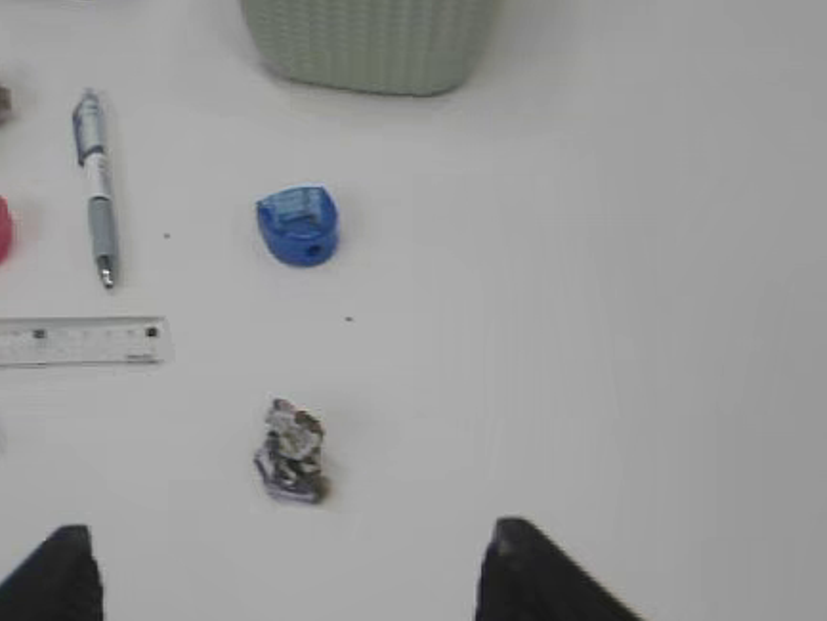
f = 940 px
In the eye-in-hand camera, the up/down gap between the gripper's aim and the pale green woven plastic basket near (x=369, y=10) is 1.3 inches up.
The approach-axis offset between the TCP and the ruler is 11.4 inches.
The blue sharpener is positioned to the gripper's right.
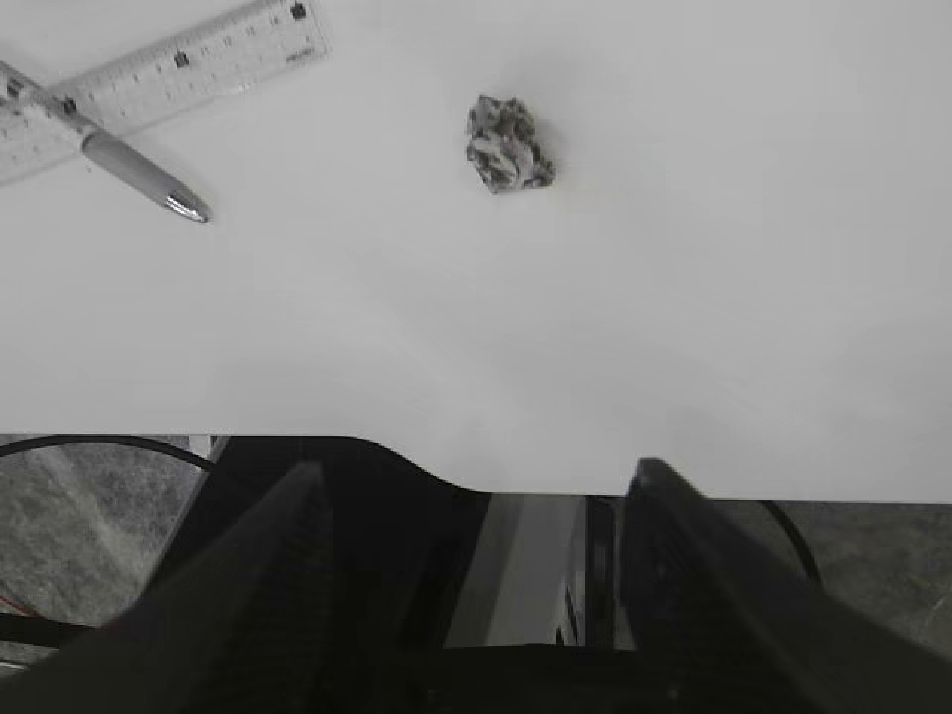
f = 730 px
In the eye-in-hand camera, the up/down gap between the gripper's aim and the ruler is 2.1 inches up.
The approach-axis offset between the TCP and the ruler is 8.1 inches.
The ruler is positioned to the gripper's left.
